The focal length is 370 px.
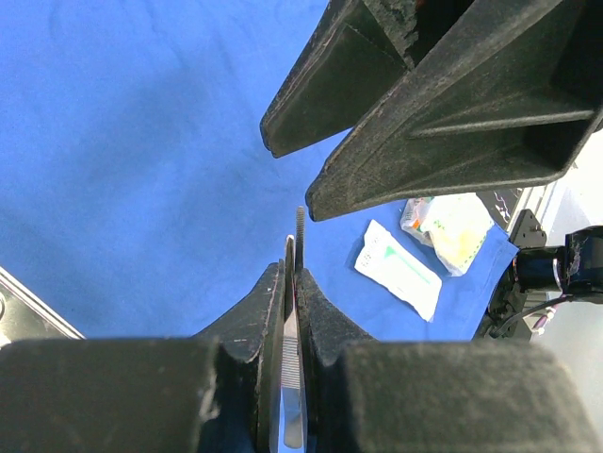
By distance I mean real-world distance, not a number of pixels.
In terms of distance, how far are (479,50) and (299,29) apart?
33.6 cm

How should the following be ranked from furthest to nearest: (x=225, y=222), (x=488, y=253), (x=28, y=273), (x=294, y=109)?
(x=488, y=253), (x=225, y=222), (x=28, y=273), (x=294, y=109)

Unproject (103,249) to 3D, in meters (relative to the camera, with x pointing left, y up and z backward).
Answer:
(0.134, -0.014, -0.258)

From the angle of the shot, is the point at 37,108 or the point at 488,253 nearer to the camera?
the point at 37,108

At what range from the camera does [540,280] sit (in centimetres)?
49.0

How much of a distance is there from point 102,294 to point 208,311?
77mm

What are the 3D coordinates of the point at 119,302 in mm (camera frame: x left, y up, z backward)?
(123, -52, -258)

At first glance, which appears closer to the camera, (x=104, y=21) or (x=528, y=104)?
(x=528, y=104)

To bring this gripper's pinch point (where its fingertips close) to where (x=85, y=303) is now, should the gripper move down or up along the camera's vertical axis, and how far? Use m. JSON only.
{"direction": "down", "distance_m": 0.031}

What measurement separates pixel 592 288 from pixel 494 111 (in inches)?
17.64

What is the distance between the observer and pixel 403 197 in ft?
0.377

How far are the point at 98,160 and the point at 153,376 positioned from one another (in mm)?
271

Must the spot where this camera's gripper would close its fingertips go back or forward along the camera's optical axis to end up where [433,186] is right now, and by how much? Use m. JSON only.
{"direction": "back", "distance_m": 0.036}

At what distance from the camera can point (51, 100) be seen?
0.252 metres

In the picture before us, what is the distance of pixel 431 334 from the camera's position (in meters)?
0.417

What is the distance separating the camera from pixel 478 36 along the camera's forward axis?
0.081 m

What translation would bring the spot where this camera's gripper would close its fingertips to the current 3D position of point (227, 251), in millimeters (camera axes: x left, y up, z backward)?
(53, 0, -155)

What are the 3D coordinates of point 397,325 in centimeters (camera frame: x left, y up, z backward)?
(-10.8, -10.2, -39.0)

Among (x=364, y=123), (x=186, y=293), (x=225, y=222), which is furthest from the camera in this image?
(x=225, y=222)

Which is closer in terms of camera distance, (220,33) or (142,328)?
(142,328)

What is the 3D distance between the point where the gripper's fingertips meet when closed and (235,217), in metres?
0.172

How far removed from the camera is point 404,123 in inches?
3.68

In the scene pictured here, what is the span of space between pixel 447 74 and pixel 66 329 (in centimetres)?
22.4

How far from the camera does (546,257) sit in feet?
1.588

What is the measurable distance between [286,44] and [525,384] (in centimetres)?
38.4

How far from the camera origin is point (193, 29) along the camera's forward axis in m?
0.313

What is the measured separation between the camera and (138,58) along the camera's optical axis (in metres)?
0.287
